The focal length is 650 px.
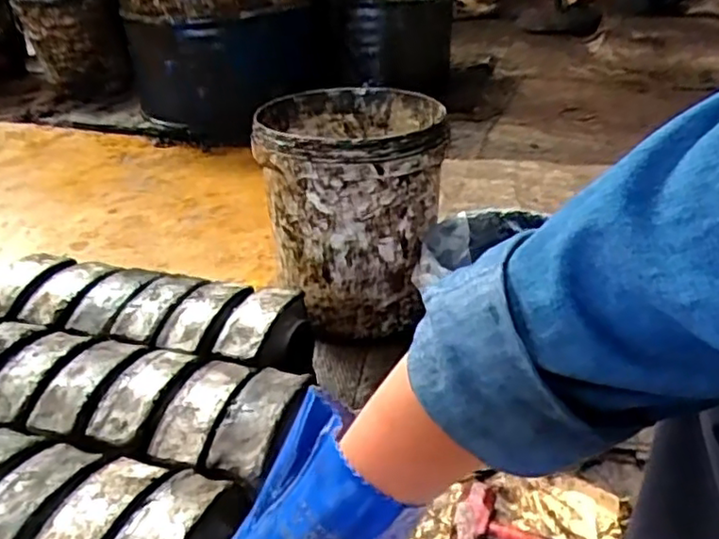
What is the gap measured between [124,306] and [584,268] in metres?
0.73

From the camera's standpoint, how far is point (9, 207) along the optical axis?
4.763 feet

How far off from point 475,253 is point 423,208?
141 millimetres

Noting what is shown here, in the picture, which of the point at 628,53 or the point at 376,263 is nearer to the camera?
the point at 376,263

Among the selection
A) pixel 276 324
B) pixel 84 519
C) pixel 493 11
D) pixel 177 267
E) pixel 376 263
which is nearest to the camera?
pixel 84 519

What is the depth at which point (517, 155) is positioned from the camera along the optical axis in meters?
1.56

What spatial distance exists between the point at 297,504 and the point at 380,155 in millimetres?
580

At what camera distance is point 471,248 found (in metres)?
1.04

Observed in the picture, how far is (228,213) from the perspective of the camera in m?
1.41

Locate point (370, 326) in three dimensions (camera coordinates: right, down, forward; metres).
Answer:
(0.017, 0.090, 1.025)

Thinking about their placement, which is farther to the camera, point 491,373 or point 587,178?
point 587,178

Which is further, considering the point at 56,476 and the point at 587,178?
the point at 587,178

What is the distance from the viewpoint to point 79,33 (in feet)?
6.30

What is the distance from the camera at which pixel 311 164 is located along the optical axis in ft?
2.93

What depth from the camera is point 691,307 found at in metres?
0.24

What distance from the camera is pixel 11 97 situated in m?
2.04

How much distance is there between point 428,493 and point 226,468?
0.37m

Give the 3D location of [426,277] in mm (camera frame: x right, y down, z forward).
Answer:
(93, 11, 901)

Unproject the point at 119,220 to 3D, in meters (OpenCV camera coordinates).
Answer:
(-0.497, -0.102, 1.377)

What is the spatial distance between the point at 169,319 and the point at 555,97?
1.33 metres

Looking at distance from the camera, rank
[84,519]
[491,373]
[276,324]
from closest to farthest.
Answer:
[491,373] → [84,519] → [276,324]

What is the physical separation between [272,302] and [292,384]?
0.15 metres

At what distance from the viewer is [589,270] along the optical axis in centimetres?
27.2
